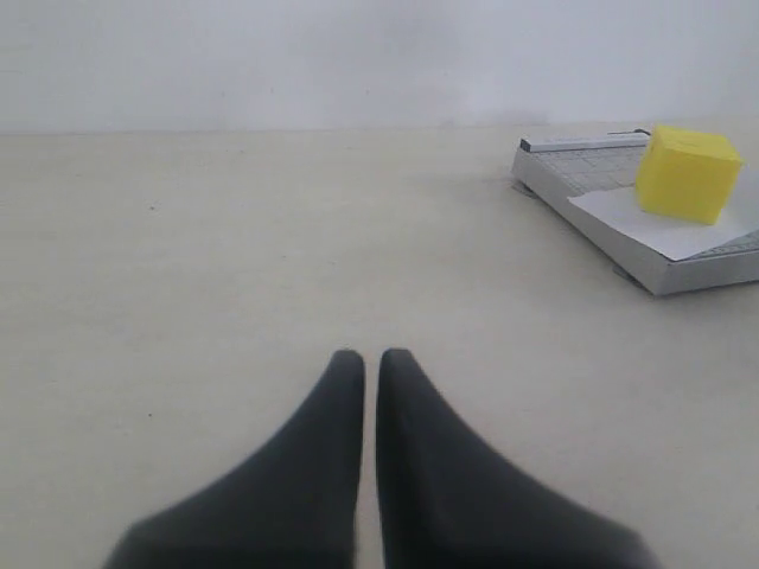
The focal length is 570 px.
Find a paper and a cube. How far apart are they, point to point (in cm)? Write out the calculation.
Paper: pixel (678, 240), depth: about 47.4 cm
Cube: pixel (689, 168), depth: about 48.4 cm
Offset in the image plane: about 6.2 cm
Depth offset = 48.4 - 47.4 = 1.0 cm
Straight-line distance = sqrt(offset in the image plane^2 + depth offset^2) = sqrt(6.2^2 + 1.0^2) = 6.3 cm
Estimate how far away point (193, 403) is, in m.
0.335
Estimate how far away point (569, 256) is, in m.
0.506
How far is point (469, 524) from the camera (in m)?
0.057
